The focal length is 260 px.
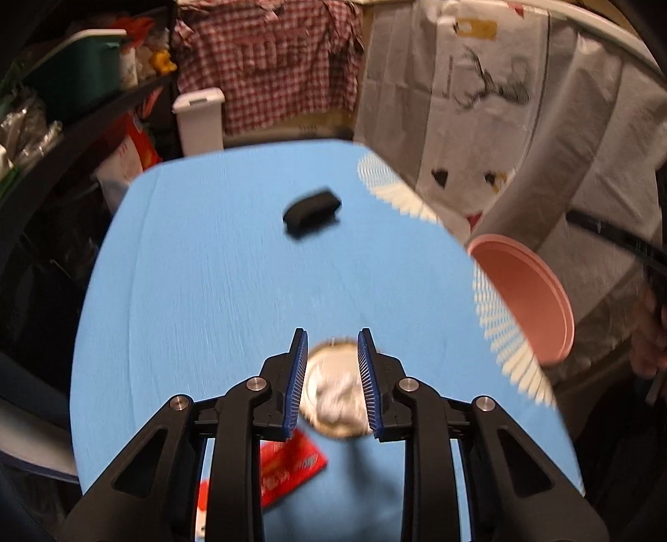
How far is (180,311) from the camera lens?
20.2cm

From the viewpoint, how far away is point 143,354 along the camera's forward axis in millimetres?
168

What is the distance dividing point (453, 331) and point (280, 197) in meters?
0.27

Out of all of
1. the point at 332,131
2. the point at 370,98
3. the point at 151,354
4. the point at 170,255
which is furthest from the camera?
the point at 332,131

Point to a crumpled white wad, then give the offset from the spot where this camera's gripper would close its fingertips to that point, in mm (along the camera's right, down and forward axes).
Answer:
(337, 400), offset (2, 53, 29)

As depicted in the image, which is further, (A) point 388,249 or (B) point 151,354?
(A) point 388,249

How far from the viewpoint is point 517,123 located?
1.262ft

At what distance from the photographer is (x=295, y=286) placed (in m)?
0.24

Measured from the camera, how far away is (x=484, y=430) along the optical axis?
0.167 feet

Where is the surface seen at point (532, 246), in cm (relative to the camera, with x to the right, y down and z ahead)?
(43.3, -5.5, 43.6)

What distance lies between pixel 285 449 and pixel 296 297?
0.443 feet

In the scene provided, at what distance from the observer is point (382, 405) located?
68 mm

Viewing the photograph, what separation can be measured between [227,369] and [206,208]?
21.8cm

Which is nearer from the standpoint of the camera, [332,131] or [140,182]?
[140,182]

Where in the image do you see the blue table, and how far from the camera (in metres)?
[200, 292], 0.220 metres

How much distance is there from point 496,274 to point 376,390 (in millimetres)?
482

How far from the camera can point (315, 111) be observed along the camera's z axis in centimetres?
103.3

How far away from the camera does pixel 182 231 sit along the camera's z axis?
267mm

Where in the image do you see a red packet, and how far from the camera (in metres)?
(291, 466), 0.120 metres

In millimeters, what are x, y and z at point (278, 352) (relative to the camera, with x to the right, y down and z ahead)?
(-44, 65, 195)
